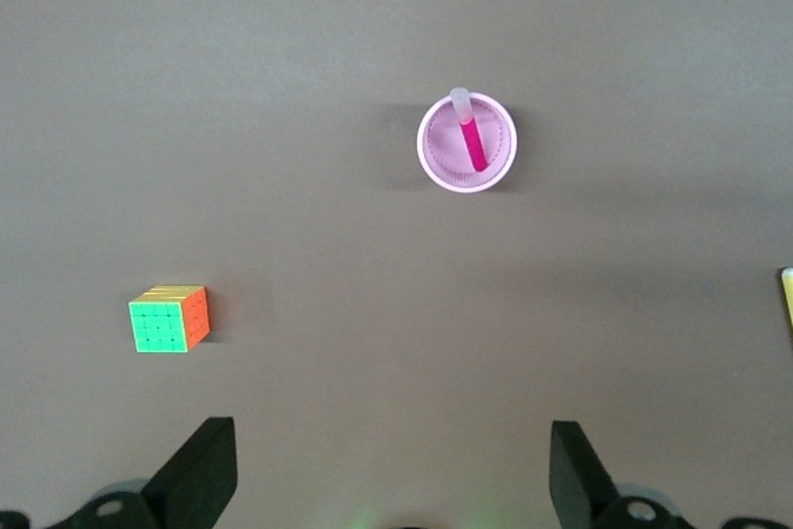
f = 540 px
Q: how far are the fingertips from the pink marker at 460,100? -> That's about 36.0 cm.
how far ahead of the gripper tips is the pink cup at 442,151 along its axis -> Looks like 42.4 cm.
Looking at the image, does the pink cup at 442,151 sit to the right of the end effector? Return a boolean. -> True
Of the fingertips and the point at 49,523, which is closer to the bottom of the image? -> The point at 49,523 is closer to the bottom edge than the fingertips.
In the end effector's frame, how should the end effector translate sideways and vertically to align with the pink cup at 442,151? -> It's 2.7 cm right and 13.2 cm up in the gripper's frame.
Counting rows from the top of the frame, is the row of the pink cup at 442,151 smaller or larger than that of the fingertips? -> The row number is smaller for the pink cup at 442,151.
